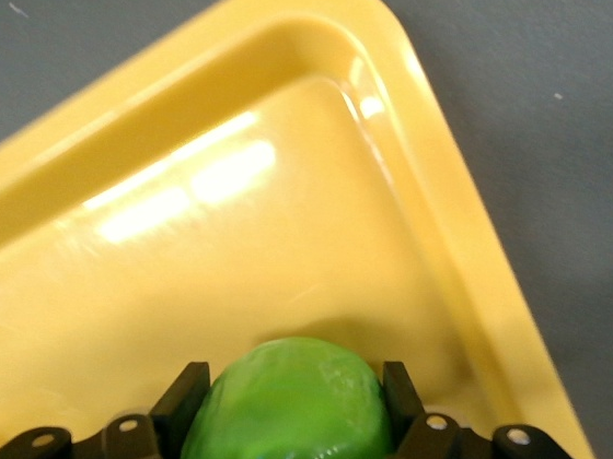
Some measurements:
**depth from camera for point 506,13
A: 0.301 m
B: 0.138 m**
B

**Based on this photo, what's the distance between the apple at 286,424 and the tray at 181,247?
A: 0.172 m
B: 0.090 m
C: 0.047 m
D: 0.025 m**
B

**I'd like to know how much farther point 66,332 is than point 282,84 from where the camera is.
A: 0.061 m
B: 0.037 m**
B

**Estimate the distance from the camera to the apple at 286,424.
A: 0.055 m
B: 0.110 m**
B

**Which sits further from the lens, point 390,427 or point 311,330?
A: point 390,427
B: point 311,330**
B

